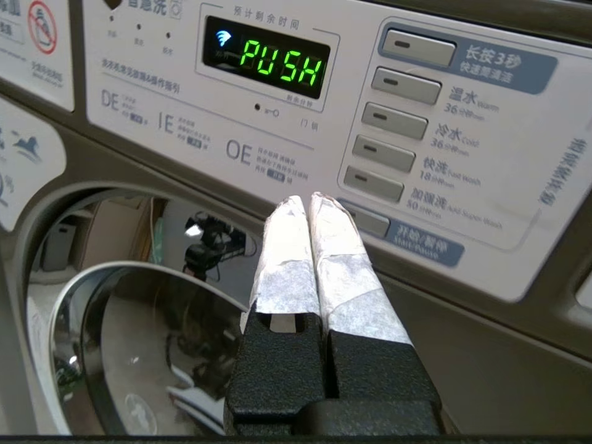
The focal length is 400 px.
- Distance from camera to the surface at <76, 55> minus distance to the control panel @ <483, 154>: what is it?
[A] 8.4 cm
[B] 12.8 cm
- A
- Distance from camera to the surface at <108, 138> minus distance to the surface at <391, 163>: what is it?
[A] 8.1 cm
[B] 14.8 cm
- A
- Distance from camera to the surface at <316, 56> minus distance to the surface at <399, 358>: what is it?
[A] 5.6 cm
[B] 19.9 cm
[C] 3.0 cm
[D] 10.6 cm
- D
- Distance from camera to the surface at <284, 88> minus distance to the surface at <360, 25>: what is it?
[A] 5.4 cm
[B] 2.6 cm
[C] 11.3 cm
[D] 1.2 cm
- B
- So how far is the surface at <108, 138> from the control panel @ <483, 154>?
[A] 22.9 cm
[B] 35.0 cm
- A
